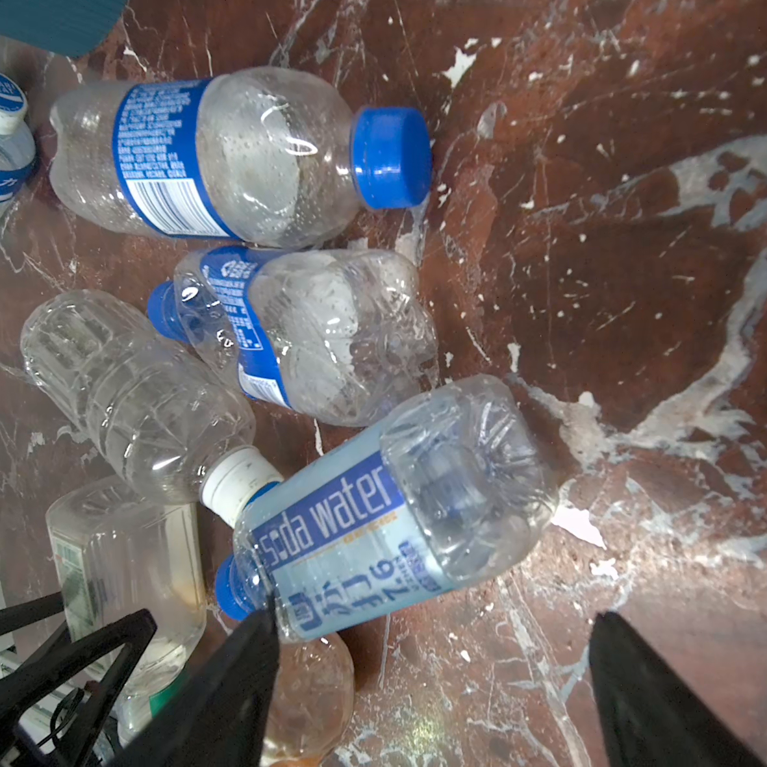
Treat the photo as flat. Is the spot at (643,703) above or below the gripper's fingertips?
below
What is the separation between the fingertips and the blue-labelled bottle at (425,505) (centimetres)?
3.1cm
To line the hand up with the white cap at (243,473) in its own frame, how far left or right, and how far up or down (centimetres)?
8.0cm to the left / 3.4cm down
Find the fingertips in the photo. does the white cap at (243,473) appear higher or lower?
higher
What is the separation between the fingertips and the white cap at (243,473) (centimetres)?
12.9cm
